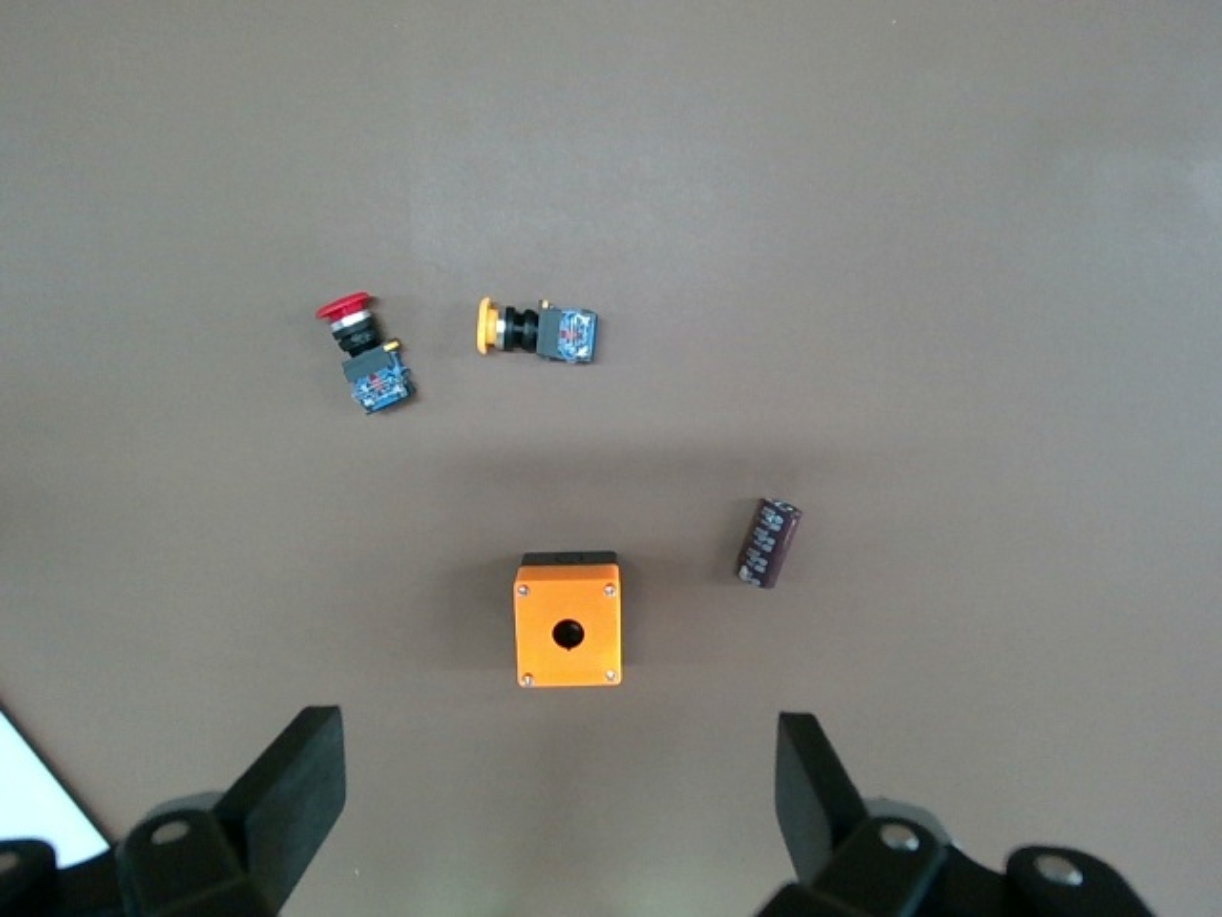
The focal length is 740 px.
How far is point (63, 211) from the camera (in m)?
0.502
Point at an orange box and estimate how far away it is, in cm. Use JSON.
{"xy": [566, 593], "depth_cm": 50.1}
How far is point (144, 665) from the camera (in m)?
0.570
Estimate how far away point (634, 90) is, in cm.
49.5
